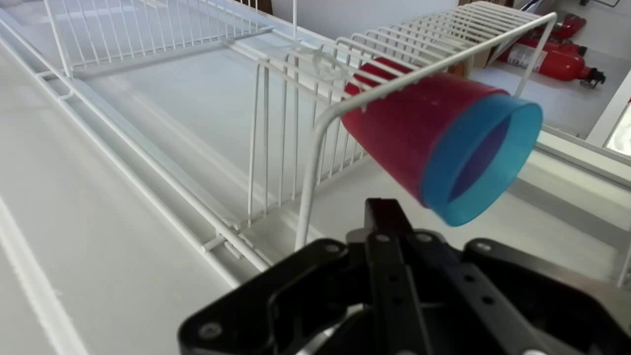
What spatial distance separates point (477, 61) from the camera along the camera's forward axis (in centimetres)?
95.9

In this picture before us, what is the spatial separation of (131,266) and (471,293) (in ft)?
0.664

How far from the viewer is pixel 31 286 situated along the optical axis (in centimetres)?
21.0

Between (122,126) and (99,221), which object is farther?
(122,126)

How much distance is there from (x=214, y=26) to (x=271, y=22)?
88 millimetres

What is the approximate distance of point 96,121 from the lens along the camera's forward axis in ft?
1.100

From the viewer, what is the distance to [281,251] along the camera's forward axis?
0.248 m

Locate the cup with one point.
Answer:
[408, 135]

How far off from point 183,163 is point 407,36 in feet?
0.671

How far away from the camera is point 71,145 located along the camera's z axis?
11.98 inches

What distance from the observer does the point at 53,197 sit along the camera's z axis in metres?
0.258

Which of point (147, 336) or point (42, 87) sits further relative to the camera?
point (42, 87)

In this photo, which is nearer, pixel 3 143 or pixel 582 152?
pixel 3 143

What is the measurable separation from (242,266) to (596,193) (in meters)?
0.317

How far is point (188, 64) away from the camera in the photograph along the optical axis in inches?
18.00

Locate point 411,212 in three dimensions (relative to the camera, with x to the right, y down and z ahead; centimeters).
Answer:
(7.6, 2.6, 29.3)

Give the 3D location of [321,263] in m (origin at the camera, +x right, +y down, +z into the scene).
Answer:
(0.001, 0.026, 0.111)

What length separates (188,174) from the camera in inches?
11.76
